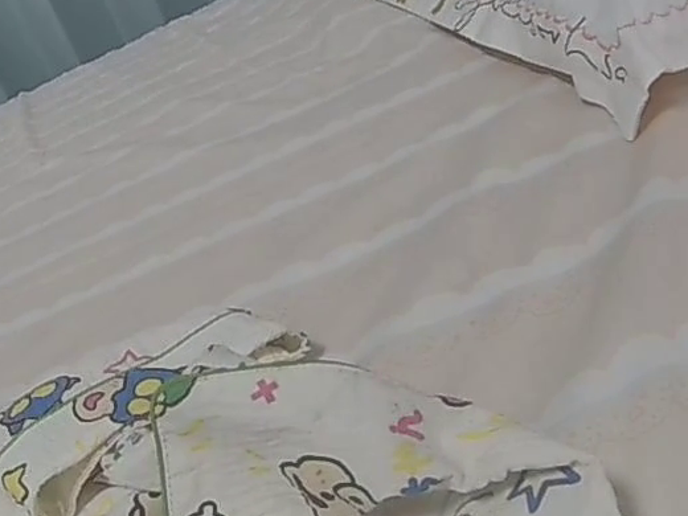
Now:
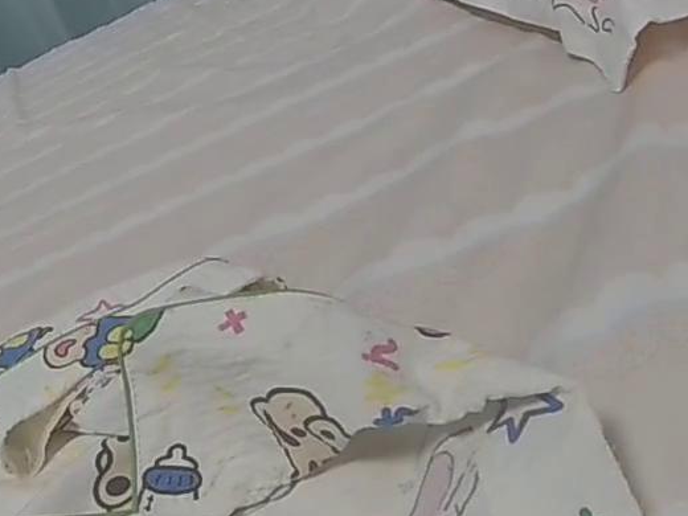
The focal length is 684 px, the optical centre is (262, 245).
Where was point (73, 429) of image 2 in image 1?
[104, 481]
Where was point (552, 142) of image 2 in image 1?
[566, 193]
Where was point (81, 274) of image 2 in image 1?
[103, 317]
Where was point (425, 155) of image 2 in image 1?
[441, 204]
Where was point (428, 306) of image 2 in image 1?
[446, 363]
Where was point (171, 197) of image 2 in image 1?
[190, 240]
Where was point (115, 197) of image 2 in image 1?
[134, 237]
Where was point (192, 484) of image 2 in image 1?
out of view
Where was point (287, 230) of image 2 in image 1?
[307, 279]
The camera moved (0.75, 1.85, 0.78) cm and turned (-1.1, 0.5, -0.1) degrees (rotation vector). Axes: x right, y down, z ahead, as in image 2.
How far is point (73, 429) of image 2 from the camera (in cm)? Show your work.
In image 1: (104, 481)
Lens distortion: too large to triangulate
Depth ≈ 24.1 cm
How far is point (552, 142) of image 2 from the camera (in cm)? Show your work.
In image 1: (566, 193)
Lens distortion: too large to triangulate
Depth ≈ 31.3 cm
